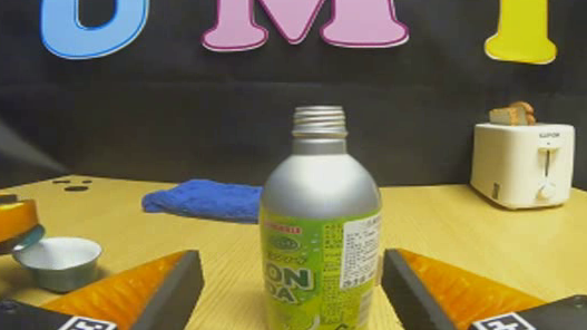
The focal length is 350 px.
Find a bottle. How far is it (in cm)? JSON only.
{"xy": [320, 203], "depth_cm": 16.8}
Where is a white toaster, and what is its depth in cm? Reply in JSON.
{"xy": [524, 155], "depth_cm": 47.5}
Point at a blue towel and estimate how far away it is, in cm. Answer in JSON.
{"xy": [202, 200], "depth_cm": 54.5}
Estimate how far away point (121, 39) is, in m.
0.611
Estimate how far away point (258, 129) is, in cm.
66.9
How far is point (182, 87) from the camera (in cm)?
65.4
